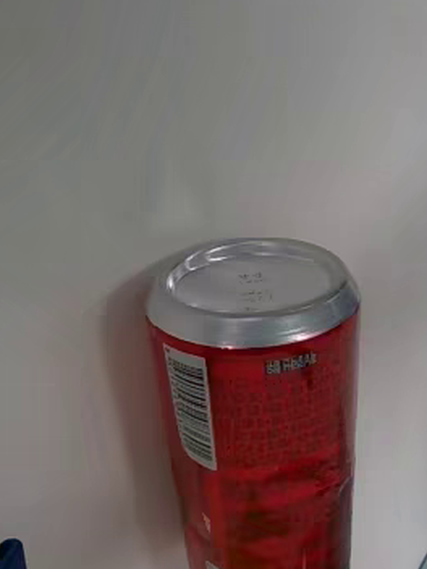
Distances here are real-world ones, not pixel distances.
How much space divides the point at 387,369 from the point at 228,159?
0.132 m

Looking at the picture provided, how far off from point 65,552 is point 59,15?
0.437 feet

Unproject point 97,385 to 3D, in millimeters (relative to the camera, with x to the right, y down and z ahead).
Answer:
(-30, 26, 165)

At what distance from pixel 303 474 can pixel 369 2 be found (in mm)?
137

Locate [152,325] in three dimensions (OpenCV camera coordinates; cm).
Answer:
(-1.4, 1.0, 14.7)

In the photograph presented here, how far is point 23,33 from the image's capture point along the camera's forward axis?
131 millimetres

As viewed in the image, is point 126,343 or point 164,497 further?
point 164,497

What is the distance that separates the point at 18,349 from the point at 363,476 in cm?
18.8

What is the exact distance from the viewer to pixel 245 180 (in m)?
0.180

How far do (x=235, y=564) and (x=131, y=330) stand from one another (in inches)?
2.71

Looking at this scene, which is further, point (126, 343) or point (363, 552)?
point (363, 552)

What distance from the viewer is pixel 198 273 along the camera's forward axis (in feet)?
0.529

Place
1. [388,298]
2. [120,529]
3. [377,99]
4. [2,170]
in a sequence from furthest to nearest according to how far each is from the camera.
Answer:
[388,298], [377,99], [120,529], [2,170]

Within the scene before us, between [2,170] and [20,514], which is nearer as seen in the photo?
[2,170]

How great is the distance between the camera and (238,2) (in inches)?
6.42

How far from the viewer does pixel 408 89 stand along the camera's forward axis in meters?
0.218

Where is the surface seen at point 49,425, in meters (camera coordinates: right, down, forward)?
(-0.041, 0.035, 0.158)

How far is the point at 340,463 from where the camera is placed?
0.159 metres

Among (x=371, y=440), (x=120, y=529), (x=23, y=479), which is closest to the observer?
(x=23, y=479)

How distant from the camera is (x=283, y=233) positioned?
0.645ft

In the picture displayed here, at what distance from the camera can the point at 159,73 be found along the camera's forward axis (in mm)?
154

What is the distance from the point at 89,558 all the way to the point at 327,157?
140 millimetres

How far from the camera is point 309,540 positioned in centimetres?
16.1
